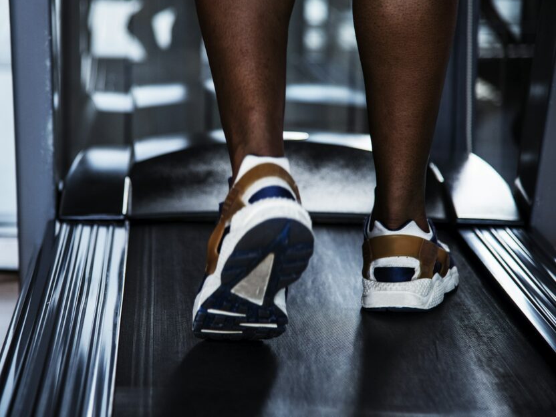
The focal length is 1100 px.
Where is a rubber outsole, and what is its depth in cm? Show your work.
Location: (239, 267)
Opposite edges: (216, 338), (299, 222)
Apparent size = sqrt((299 - 216)^2 + (338 - 222)^2) = 143 px
Physical size ≈ 15.1 cm
Distance from the camera = focal length * physical size / apparent size = 1100 * 15.1 / 143 = 116.2 cm
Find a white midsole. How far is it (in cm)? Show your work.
Location: (243, 228)
Opposite edges: (192, 319), (287, 199)
Apparent size = sqrt((287 - 192)^2 + (319 - 199)^2) = 153 px
Physical size ≈ 15.7 cm
Distance from the camera = focal length * physical size / apparent size = 1100 * 15.7 / 153 = 112.9 cm
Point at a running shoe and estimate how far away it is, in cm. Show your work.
Location: (254, 255)
Opposite edges: (231, 339), (280, 158)
Apparent size = sqrt((280 - 231)^2 + (339 - 158)^2) = 188 px
Physical size ≈ 19.8 cm
Distance from the camera = focal length * physical size / apparent size = 1100 * 19.8 / 188 = 115.9 cm
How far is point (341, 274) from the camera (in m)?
1.502
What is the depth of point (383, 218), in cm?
136.7
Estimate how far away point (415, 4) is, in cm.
128.3
